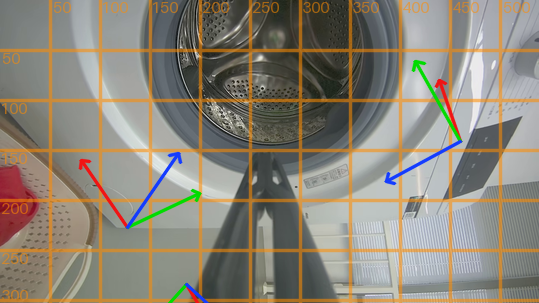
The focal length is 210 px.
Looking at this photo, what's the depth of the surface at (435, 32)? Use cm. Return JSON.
{"estimate_cm": 23.1}
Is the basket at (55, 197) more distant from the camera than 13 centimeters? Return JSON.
{"estimate": true}
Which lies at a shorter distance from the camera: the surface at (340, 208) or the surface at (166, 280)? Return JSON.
{"estimate": "surface at (340, 208)"}
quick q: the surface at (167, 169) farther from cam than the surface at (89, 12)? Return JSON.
{"estimate": true}
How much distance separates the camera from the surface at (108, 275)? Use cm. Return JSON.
{"estimate_cm": 49.9}
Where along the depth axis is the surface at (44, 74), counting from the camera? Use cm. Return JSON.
{"estimate_cm": 27.8}
